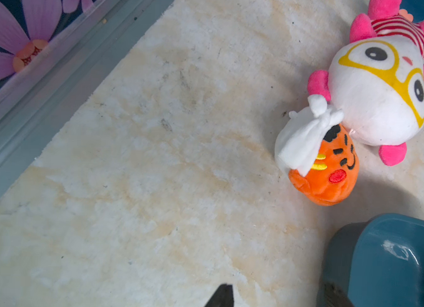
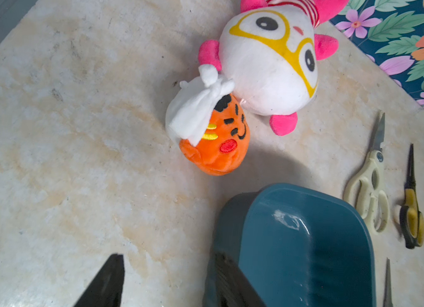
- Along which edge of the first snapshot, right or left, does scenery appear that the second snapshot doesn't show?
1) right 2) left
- 2
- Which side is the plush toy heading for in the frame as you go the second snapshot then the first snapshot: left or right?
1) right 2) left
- 1
